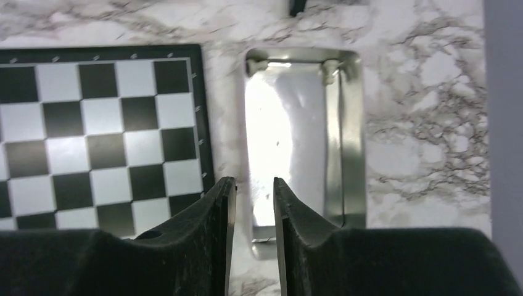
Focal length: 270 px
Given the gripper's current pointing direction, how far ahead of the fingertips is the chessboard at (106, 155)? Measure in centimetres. 7 cm
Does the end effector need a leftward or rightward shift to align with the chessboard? left
